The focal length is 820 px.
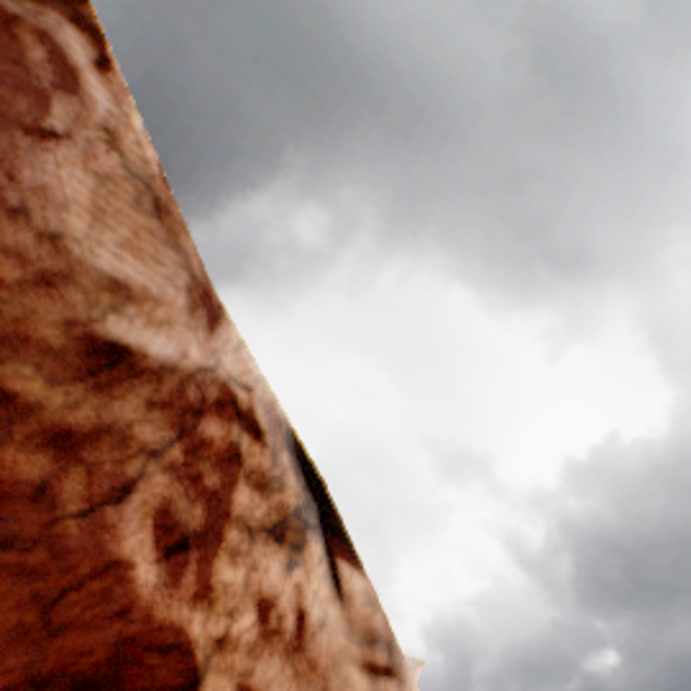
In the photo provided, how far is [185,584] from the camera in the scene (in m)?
6.84

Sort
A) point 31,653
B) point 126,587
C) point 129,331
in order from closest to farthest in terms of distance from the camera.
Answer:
point 31,653, point 126,587, point 129,331

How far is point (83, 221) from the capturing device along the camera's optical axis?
7235 millimetres

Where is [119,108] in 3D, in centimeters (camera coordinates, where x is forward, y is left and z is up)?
(810, 196, 196)

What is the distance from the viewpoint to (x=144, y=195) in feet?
25.6

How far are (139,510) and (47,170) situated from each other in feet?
9.21

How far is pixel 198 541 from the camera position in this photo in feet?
23.4

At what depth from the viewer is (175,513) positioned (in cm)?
699

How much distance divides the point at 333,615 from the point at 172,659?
2.16 meters

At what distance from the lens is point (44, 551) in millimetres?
6183

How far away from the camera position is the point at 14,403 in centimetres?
624

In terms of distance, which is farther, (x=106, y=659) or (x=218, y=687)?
(x=218, y=687)

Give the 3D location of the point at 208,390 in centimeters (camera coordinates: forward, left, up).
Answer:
(756, 121, -47)

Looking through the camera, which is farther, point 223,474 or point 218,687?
point 223,474

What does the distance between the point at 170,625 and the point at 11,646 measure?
1.19 m

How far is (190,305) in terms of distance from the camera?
7.59m

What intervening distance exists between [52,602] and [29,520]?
65 cm

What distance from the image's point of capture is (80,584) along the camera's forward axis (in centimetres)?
630

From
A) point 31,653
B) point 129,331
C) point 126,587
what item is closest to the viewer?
point 31,653

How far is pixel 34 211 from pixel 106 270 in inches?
25.4

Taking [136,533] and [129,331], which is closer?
[136,533]

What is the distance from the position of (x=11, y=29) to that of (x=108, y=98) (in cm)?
85

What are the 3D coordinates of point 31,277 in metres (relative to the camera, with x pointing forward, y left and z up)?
(6.66, 2.33, 0.42)
